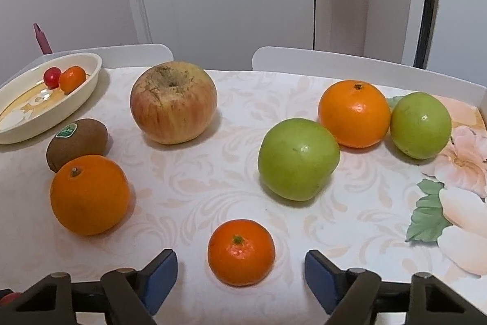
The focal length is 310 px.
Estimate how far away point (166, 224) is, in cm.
20.1
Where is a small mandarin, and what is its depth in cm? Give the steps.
Position in the image: (241, 253)
Edge pixels: (207, 253), (275, 253)
Span in the image = 275 − 207 = 68 px
Physical span ≈ 3.4 cm
Distance = focal length × physical span / span in the image = 310 × 3.4 / 68 = 15.5 cm
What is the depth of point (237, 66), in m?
1.275
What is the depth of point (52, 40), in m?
0.845
